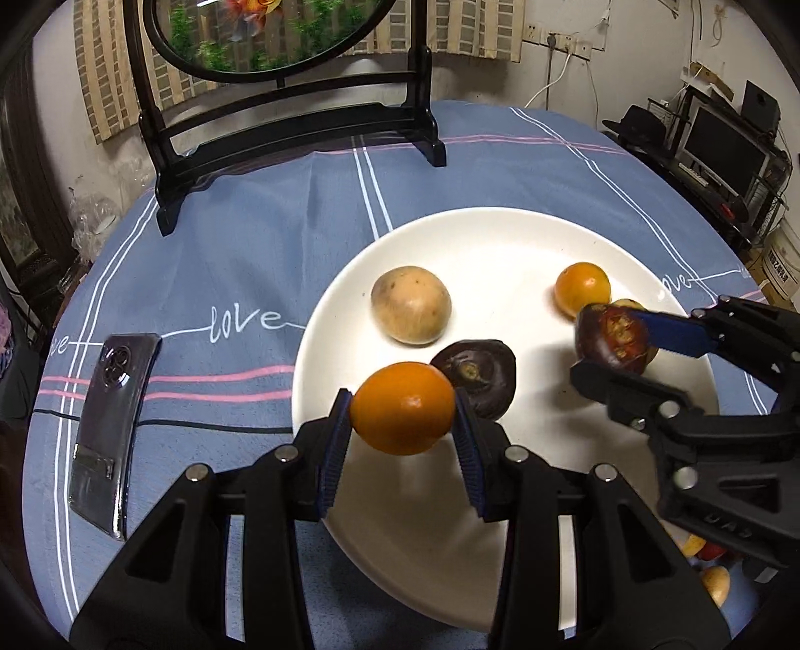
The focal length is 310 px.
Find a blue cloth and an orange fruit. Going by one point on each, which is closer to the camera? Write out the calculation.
Blue cloth: pixel (231, 287), depth ≈ 20.0 cm
Orange fruit: pixel (404, 407), depth ≈ 9.6 cm
Compare the depths: 9.6 < 20.0
Closer to the camera: orange fruit
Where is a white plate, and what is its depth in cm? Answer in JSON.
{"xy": [401, 517], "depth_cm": 11.4}
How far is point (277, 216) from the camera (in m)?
0.25
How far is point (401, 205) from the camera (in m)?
0.27
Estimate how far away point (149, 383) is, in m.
0.16
